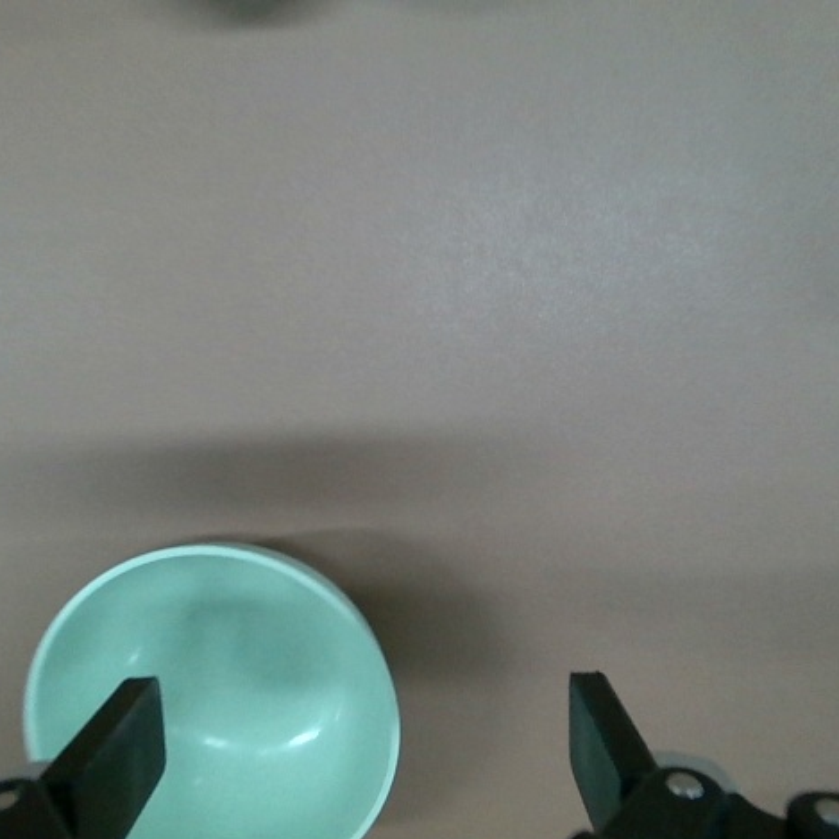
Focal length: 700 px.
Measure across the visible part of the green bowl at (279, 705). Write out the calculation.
Actual size ≈ 13.6 cm
Edge pixels: (25, 701), (394, 701)
Size in pixels = 394 - 25 = 369 px
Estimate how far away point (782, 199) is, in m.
0.265
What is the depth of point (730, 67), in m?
0.261
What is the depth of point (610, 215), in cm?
26.8
